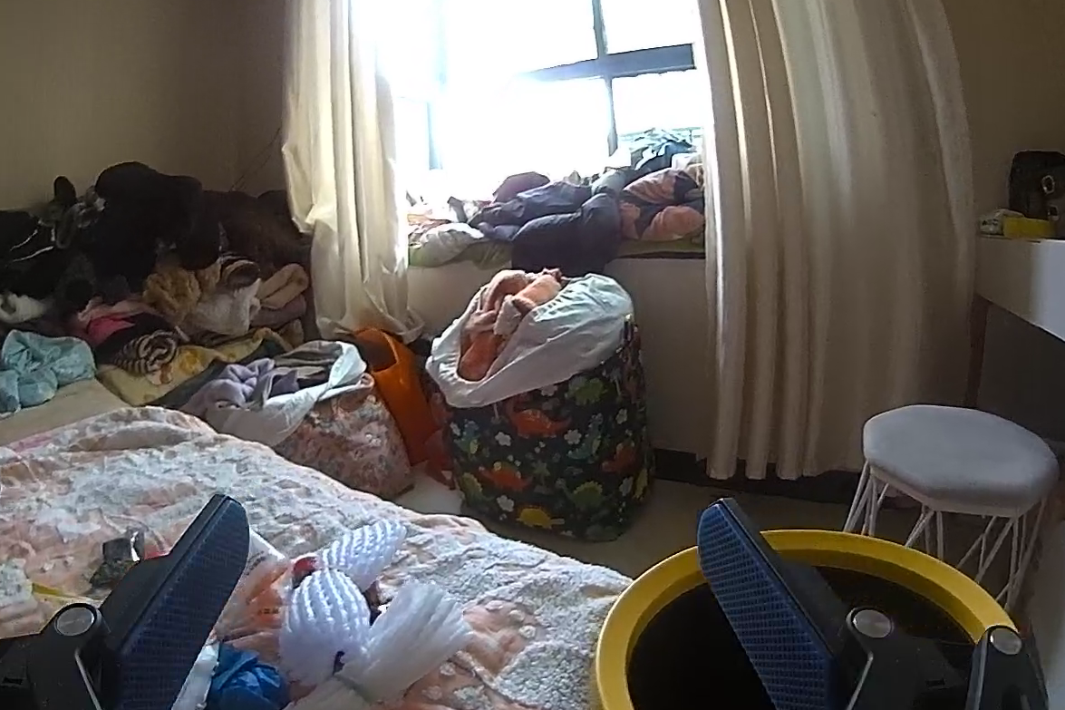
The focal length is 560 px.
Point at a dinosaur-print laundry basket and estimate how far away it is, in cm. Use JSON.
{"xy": [556, 456], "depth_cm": 122.6}
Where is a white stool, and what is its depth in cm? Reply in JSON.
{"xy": [903, 443], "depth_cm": 62.9}
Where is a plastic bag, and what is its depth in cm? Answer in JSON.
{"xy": [576, 329], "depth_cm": 118.8}
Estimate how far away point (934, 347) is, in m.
0.941
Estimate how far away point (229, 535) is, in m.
0.101
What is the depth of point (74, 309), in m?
1.426
